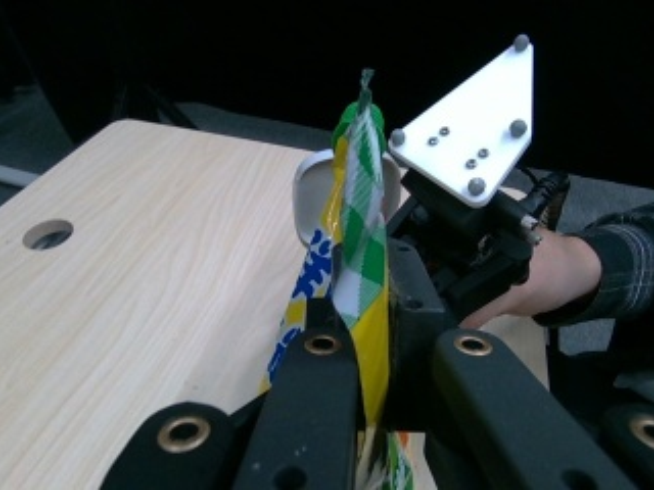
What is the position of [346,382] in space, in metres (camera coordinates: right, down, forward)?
(0.003, 0.020, 0.064)

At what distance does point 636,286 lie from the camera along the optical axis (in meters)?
0.290

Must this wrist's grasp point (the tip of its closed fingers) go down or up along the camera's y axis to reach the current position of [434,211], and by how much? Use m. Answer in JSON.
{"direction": "up", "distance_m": 0.023}

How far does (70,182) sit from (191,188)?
0.491 ft

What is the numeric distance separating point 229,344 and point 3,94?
7.475 feet

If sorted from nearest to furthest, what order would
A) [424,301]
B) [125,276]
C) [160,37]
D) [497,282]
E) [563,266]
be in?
[424,301], [497,282], [563,266], [125,276], [160,37]

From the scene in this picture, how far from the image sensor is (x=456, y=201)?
0.193 meters

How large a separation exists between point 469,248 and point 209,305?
10.81 inches

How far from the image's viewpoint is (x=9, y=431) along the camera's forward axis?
326mm

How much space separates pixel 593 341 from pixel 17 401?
123.4cm

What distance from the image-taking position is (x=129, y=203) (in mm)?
521

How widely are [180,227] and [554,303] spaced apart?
380mm

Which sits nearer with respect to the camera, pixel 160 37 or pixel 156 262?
pixel 156 262

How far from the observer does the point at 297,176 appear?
289 mm

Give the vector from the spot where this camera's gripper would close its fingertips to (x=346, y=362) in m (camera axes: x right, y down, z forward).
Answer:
(-0.008, 0.011, -0.045)

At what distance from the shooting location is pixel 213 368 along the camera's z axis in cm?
36.9

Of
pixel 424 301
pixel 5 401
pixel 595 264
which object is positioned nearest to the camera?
pixel 424 301

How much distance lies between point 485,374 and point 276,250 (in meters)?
0.414

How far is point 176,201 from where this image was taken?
0.525m

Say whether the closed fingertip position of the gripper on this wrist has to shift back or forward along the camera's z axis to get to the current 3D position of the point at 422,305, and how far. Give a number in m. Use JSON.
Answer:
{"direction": "back", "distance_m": 0.031}

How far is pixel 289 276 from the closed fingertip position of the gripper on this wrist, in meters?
0.335

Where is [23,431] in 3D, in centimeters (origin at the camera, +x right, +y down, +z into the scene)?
(-22.4, 13.8, 32.7)

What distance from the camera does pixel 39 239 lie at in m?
0.492

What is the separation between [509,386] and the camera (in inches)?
2.42

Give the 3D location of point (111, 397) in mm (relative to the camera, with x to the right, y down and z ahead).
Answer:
(-169, 120, 348)

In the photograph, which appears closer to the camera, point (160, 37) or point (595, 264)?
point (595, 264)
